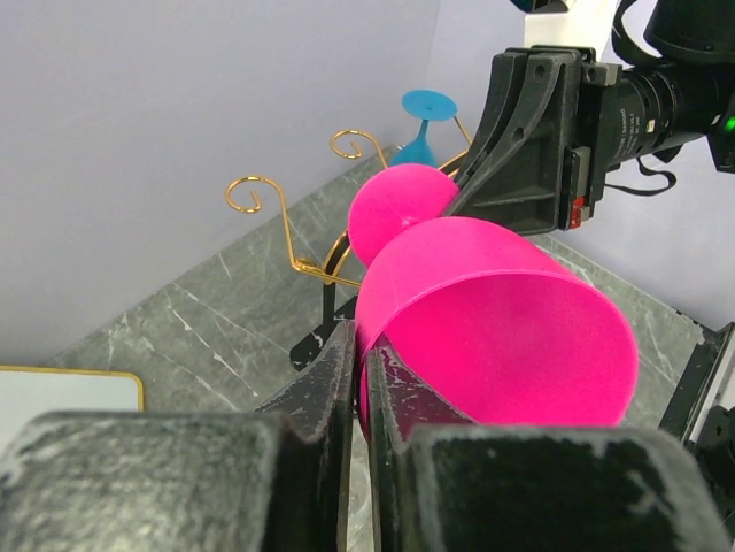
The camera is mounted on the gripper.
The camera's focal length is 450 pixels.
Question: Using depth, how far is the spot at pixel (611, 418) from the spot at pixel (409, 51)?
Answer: 33.3 inches

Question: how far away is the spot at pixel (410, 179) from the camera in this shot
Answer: 10.5 inches

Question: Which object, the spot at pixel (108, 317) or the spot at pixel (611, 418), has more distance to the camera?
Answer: The spot at pixel (108, 317)

